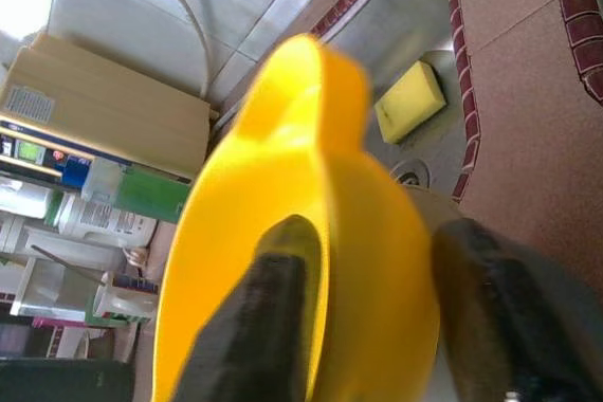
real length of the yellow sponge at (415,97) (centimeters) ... 9.9
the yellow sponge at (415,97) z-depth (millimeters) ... 538
